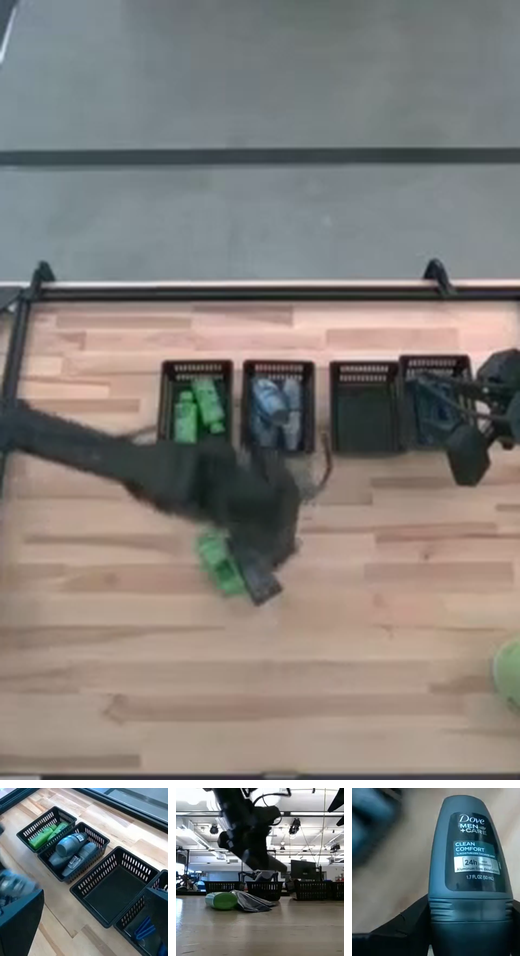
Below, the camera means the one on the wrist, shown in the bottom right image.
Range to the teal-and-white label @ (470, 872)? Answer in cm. approx. 7.4 cm
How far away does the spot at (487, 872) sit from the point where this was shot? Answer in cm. approx. 7.5 cm
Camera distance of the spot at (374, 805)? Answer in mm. approx. 175 mm
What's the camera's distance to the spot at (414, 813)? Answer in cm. approx. 20.0 cm
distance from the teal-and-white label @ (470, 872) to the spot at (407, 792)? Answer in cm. approx. 17.1 cm
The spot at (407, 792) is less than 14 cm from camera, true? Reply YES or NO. NO
